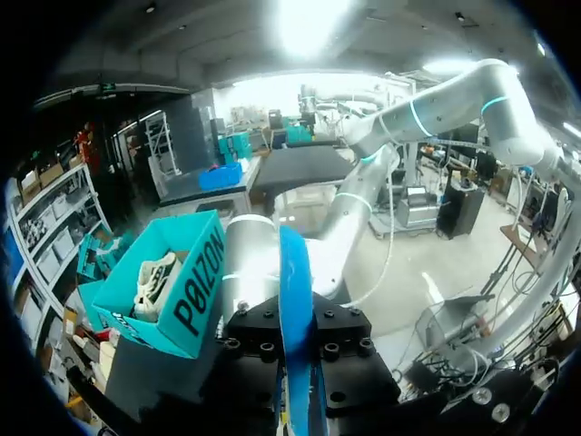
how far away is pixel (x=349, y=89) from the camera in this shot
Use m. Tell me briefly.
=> About 0.92m from the camera.
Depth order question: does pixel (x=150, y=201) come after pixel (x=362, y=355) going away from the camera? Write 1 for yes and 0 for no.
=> 1
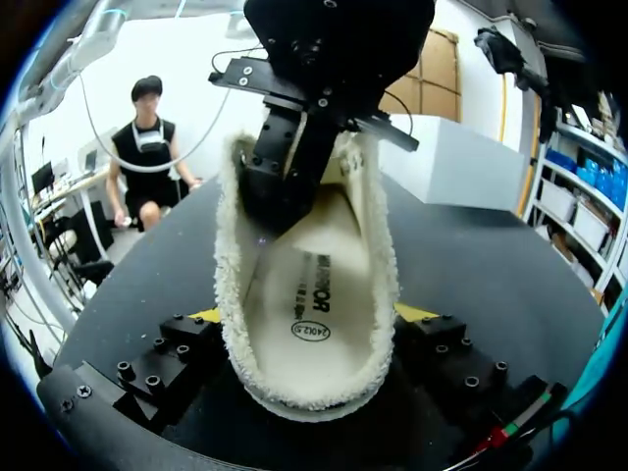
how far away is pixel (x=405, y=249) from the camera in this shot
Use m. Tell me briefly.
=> About 0.19m from the camera.
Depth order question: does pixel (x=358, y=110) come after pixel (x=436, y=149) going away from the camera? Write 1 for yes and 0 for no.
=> 0
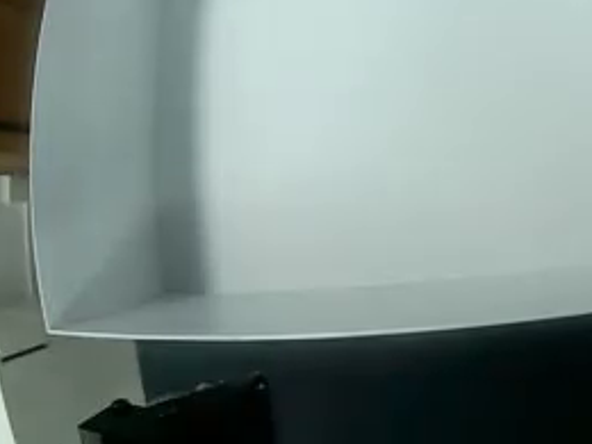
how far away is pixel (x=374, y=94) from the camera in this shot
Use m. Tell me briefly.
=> About 0.34m from the camera.
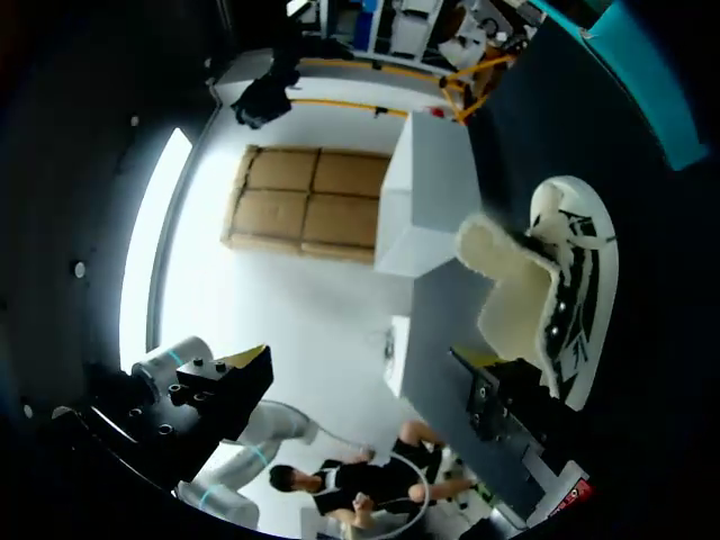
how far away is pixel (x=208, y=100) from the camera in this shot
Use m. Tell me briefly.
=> About 1.79m from the camera.
